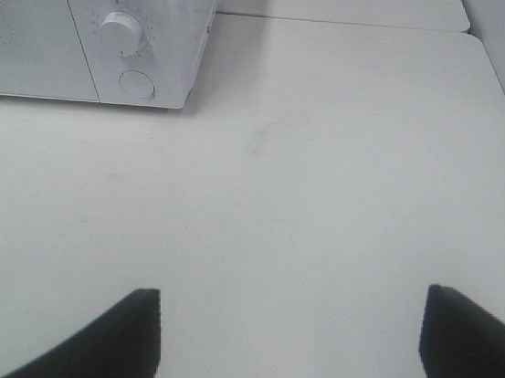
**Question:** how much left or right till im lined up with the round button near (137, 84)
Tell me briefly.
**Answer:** From here, 0.157 m left.

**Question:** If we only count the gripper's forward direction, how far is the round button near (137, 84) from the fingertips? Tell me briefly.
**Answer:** Approx. 0.403 m.

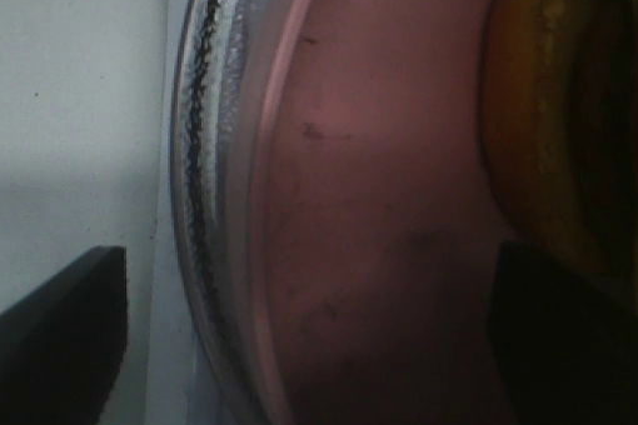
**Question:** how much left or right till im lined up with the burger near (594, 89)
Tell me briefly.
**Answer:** From here, 0.073 m right.

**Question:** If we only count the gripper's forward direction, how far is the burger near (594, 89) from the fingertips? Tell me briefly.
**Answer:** Approx. 0.050 m.

